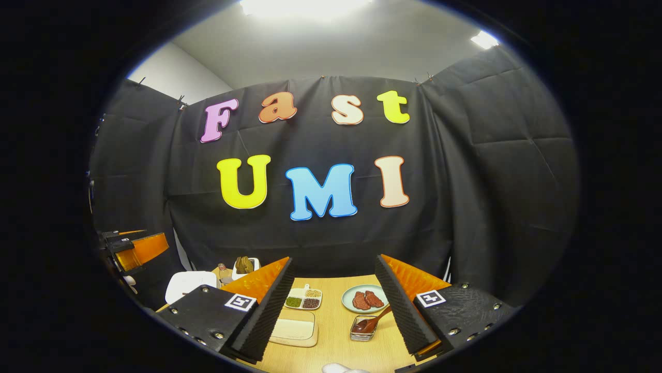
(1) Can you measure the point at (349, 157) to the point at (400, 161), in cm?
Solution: Around 28.8 cm, point to point.
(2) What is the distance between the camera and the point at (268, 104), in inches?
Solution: Roughly 32.1 in.
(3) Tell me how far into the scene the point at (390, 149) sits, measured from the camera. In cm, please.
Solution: Depth: 86.5 cm.
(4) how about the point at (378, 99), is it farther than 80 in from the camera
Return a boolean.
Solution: false
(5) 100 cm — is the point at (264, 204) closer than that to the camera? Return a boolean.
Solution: true
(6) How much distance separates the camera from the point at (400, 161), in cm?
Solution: Roughly 85.9 cm.
